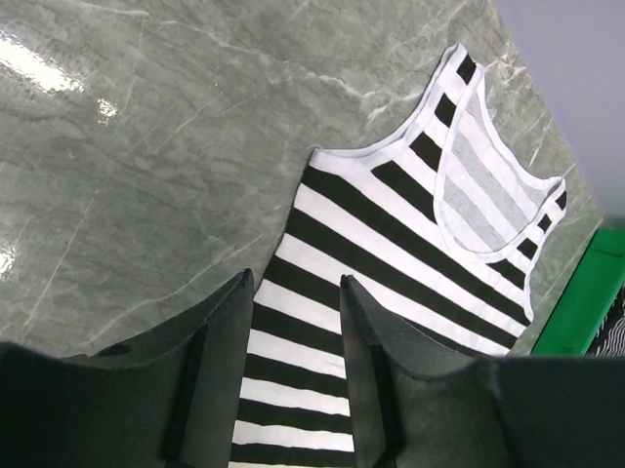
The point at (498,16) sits 13.6 inches from the camera.
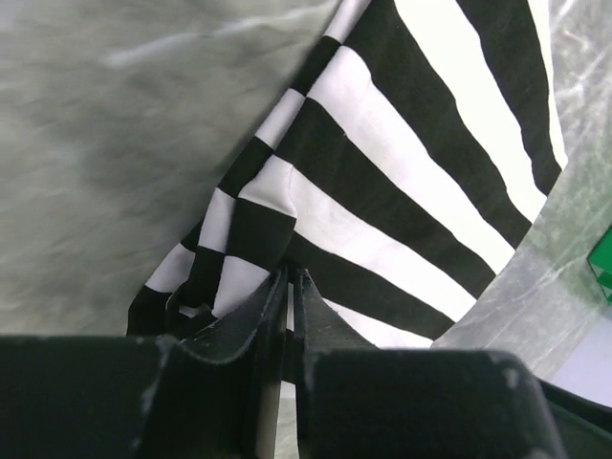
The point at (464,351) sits 1.3 inches from the camera.
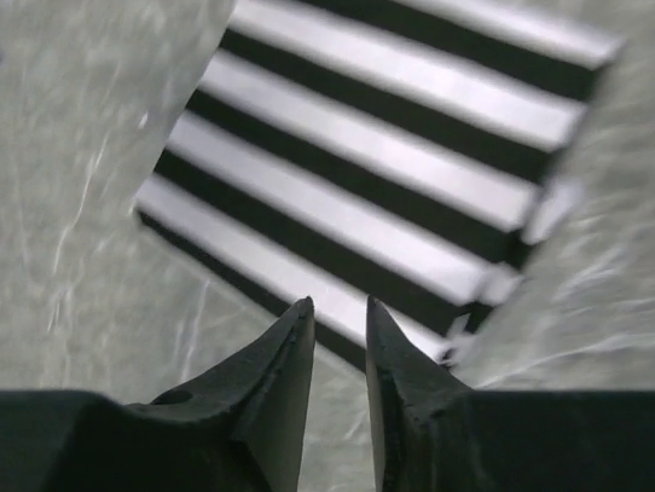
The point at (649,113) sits 7.6 inches from the camera.
